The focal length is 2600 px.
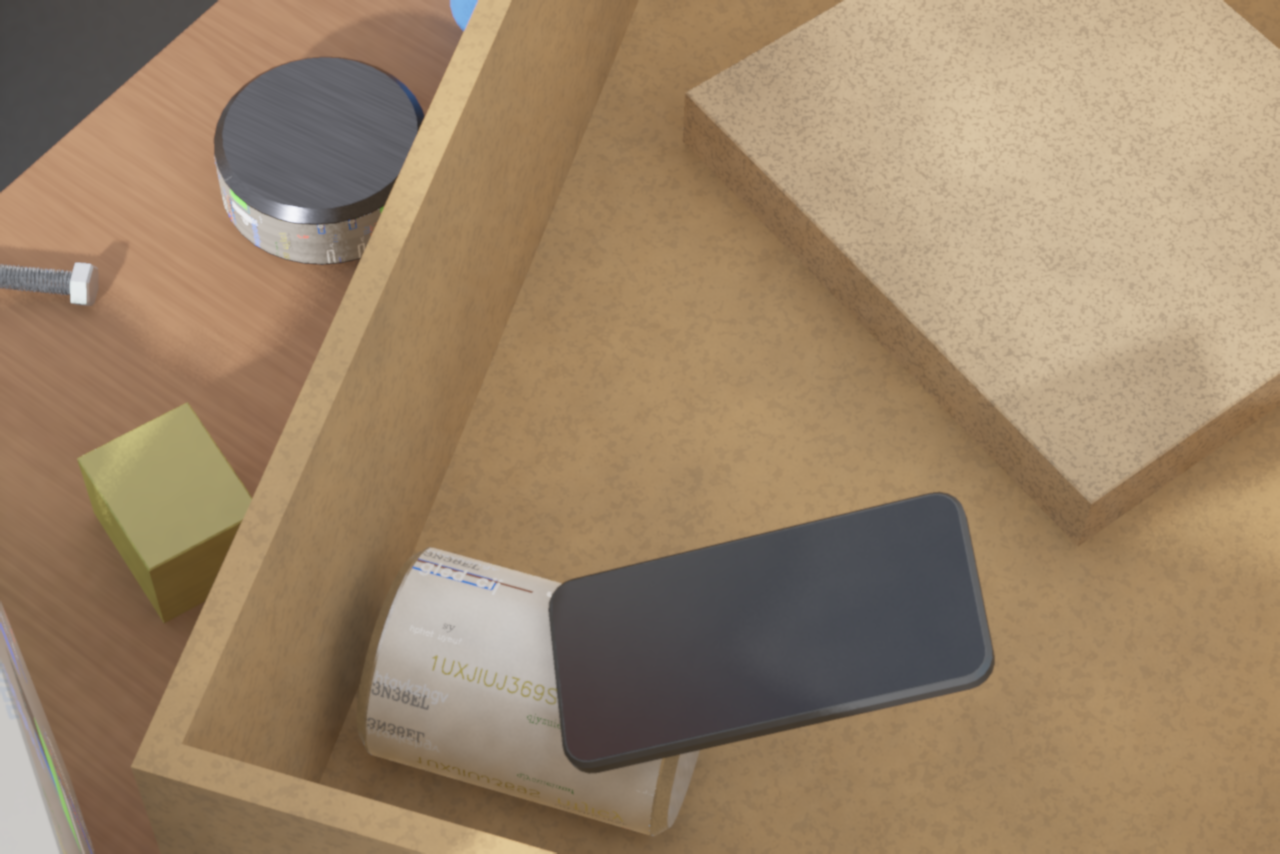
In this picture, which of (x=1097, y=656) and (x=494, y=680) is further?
(x=1097, y=656)

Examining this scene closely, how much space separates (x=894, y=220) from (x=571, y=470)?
0.525 ft

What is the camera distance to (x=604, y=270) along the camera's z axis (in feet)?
3.400

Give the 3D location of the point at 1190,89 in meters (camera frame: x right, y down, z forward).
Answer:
(0.222, -0.136, 1.050)

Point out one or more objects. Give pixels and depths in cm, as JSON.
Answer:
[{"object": "phone", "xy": [769, 633], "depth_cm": 83.4}, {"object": "can", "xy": [491, 695], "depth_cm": 85.9}]

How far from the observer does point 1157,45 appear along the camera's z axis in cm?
106.2

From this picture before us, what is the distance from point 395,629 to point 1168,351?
318mm

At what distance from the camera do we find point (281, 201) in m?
1.012

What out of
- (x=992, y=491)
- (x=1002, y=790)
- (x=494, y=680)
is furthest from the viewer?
(x=992, y=491)

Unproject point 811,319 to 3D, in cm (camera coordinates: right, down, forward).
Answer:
(6.7, -4.2, 102.5)

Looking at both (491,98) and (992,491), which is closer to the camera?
(491,98)

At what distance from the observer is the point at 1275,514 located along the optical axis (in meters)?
0.980

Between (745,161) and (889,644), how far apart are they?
277 millimetres

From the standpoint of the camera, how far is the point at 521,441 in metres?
0.992

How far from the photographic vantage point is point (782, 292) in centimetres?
103.2

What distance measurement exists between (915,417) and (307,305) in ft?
0.797

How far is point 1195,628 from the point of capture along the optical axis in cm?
95.3

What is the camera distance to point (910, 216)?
101.3 cm
